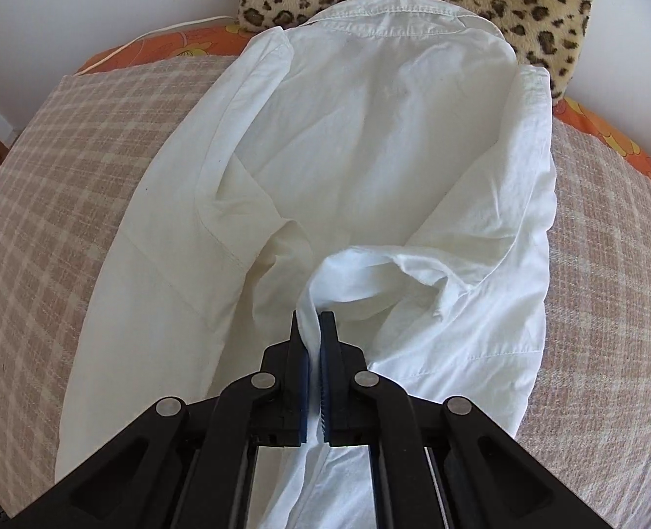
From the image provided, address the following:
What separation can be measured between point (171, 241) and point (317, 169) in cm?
9.6

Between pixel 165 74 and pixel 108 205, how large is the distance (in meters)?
0.169

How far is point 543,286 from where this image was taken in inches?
5.65

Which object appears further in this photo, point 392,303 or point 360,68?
point 360,68

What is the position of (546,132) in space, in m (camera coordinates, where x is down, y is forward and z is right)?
(-0.083, 0.145, 0.148)

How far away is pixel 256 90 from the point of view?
0.618ft

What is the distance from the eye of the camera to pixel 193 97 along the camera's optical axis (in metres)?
0.219

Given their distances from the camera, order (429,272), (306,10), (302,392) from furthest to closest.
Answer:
(306,10) → (429,272) → (302,392)

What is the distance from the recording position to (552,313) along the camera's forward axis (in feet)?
0.506

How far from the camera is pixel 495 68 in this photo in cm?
16.6

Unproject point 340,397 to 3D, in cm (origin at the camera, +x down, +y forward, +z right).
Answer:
(3.6, 7.7, 0.4)

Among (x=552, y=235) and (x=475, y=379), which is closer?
(x=475, y=379)

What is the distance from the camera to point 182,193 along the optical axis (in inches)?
6.43

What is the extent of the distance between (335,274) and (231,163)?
105 millimetres

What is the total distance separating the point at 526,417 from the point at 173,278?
0.223 m

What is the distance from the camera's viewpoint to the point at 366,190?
6.73 inches

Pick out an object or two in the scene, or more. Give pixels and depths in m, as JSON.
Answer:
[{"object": "checked bed cover", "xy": [51, 209], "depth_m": 0.190}]

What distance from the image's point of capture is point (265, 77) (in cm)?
19.2
